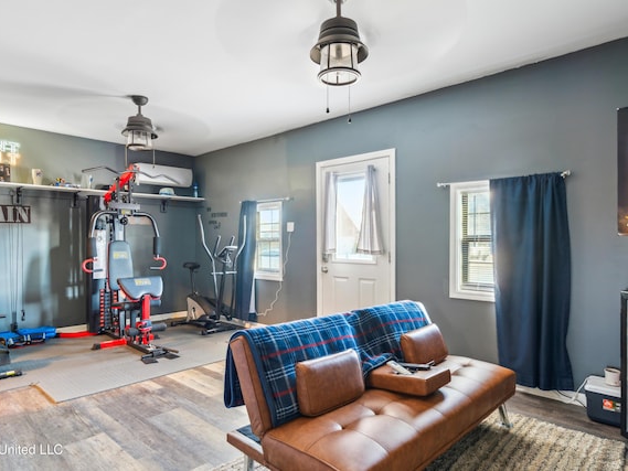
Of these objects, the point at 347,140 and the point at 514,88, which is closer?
the point at 514,88

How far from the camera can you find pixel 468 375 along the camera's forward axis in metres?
2.37

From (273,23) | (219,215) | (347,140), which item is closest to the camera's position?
(273,23)

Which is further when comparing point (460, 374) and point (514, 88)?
point (514, 88)

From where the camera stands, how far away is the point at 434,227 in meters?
3.77

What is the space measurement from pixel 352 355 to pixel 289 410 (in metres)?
0.46

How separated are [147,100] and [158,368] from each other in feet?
8.91

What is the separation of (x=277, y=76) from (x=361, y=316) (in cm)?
223

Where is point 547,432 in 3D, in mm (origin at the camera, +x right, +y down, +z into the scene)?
(1504, 1269, 2518)

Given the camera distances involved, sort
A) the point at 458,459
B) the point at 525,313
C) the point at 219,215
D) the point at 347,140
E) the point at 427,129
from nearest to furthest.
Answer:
the point at 458,459 → the point at 525,313 → the point at 427,129 → the point at 347,140 → the point at 219,215

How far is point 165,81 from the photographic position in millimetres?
3597

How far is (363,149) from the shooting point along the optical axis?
172 inches

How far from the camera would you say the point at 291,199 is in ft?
16.9

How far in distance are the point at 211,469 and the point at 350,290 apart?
2.55m

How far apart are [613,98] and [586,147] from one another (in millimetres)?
364

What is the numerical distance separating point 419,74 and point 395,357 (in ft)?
7.88

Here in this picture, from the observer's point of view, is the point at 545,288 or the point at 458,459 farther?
the point at 545,288

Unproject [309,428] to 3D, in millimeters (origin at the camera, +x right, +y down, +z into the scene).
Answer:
(-19, 846, 1730)

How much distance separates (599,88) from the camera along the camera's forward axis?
2.89 metres

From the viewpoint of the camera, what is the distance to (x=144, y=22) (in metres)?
2.63

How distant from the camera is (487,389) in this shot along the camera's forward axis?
7.37 feet

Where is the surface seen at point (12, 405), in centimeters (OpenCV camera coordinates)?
(-232, 131, 307)

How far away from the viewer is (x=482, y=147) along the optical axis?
346cm
